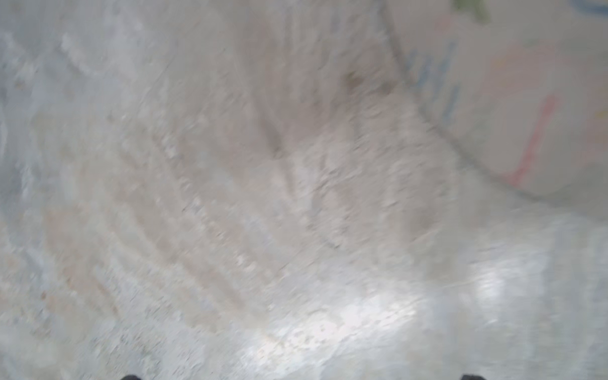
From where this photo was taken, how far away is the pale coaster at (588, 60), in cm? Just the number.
11.4
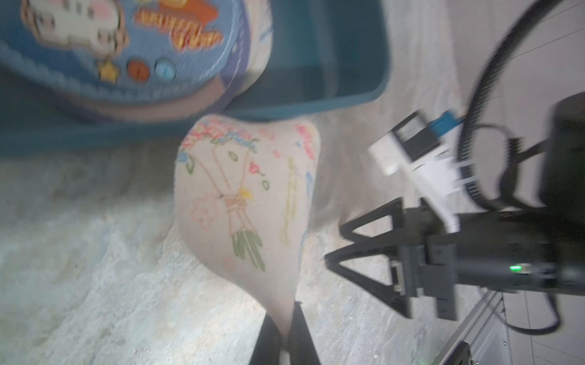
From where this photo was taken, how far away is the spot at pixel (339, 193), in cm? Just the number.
25.5
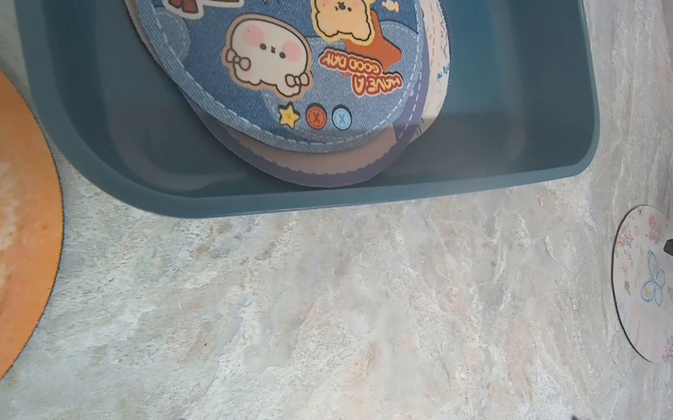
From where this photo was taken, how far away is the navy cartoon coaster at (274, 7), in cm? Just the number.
23.6
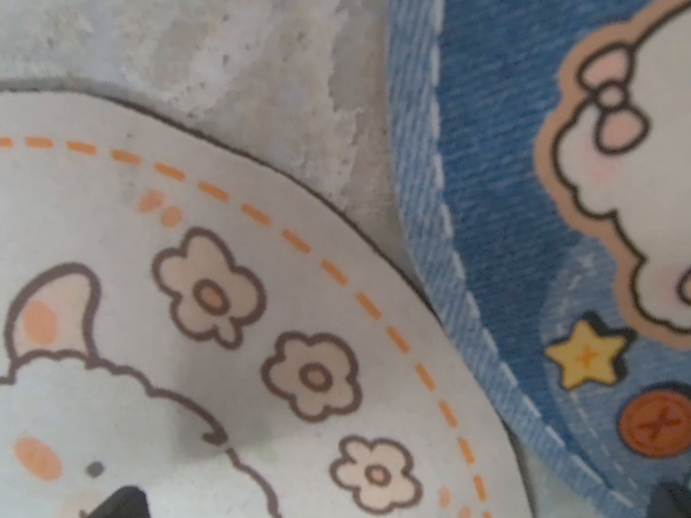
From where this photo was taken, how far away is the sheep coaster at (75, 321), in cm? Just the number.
10.5
